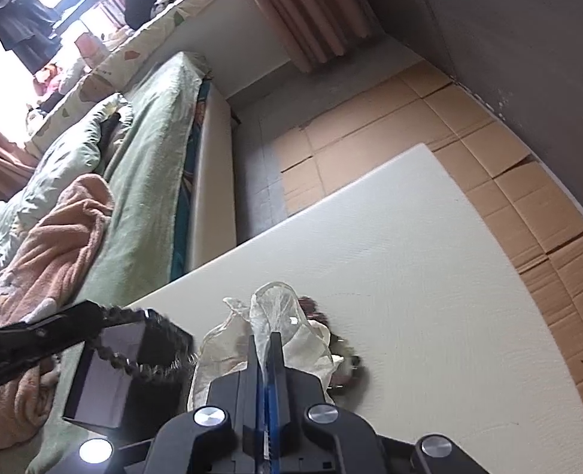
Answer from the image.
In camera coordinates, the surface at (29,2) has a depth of 152.8 cm.
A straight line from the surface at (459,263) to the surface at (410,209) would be 7.1 cm long.
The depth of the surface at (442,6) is 80.8 cm.
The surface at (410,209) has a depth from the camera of 30.0 cm.
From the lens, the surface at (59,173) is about 83.7 cm away.
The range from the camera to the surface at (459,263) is 24.6 cm.
